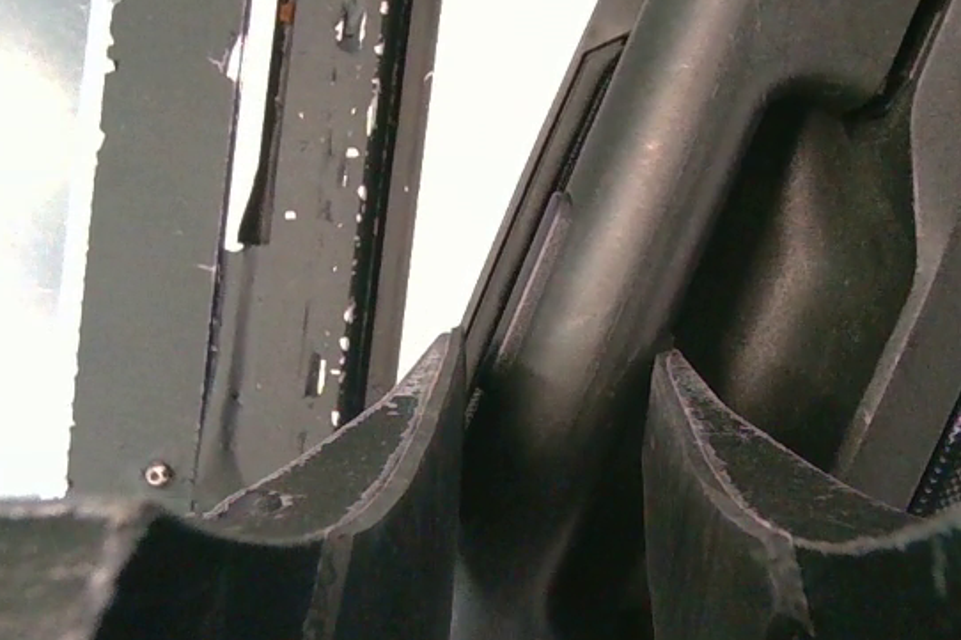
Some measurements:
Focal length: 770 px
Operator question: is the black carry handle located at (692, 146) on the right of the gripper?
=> yep
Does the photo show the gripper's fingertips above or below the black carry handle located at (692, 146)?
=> The gripper's fingertips appear below the black carry handle located at (692, 146) in the photo.
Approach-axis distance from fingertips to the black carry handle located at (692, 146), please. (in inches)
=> I'd say 0.8 inches.
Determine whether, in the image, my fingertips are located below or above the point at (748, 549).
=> The fingertips appear above the point at (748, 549) in the image.
